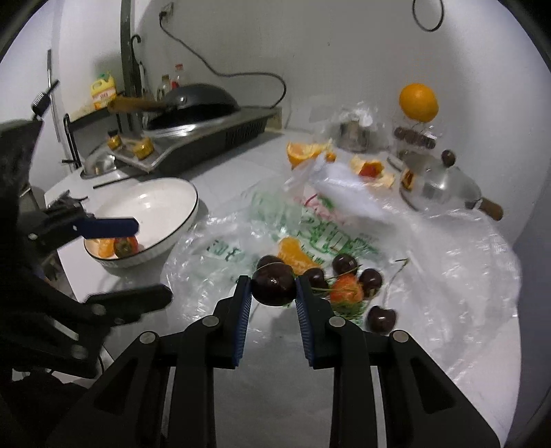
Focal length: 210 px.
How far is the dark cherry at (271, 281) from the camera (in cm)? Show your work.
Real size ≈ 2.4 cm
Edge pixels: (268, 265), (276, 305)
Apparent size = sqrt((276 - 268)^2 + (305 - 265)^2) = 41 px
Depth = focal length * real size / apparent size = 210 * 2.4 / 41 = 12.3 cm
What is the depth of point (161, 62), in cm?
68.4
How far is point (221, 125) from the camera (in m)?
0.403
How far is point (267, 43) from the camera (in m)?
0.493
